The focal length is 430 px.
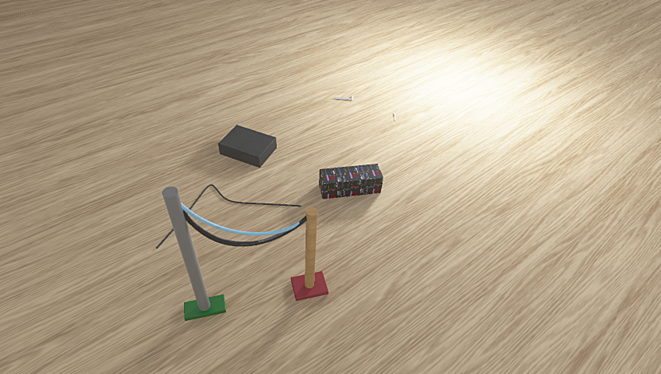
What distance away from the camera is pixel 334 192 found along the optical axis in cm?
143.7

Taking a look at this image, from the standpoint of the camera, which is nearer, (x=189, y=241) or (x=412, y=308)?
(x=189, y=241)

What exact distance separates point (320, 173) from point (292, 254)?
0.986 feet

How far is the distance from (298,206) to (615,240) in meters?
1.03

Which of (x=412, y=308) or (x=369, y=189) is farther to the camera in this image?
(x=369, y=189)

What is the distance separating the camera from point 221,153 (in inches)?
62.15

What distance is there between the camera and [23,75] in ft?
6.18

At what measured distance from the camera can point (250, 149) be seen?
1534 mm

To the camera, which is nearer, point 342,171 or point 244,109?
point 342,171

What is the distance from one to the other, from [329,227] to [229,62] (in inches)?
43.91

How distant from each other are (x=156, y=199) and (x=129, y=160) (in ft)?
0.78

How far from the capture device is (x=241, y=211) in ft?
4.57

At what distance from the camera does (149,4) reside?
8.127 ft

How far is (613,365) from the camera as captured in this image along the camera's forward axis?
1.09 metres

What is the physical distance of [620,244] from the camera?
54.26 inches

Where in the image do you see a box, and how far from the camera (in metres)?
(247,146), 1.545 metres

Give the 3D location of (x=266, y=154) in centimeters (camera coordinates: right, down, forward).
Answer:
(-23.2, -11.8, 156.2)

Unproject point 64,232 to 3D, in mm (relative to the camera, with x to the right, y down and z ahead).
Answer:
(-806, 138, 1295)
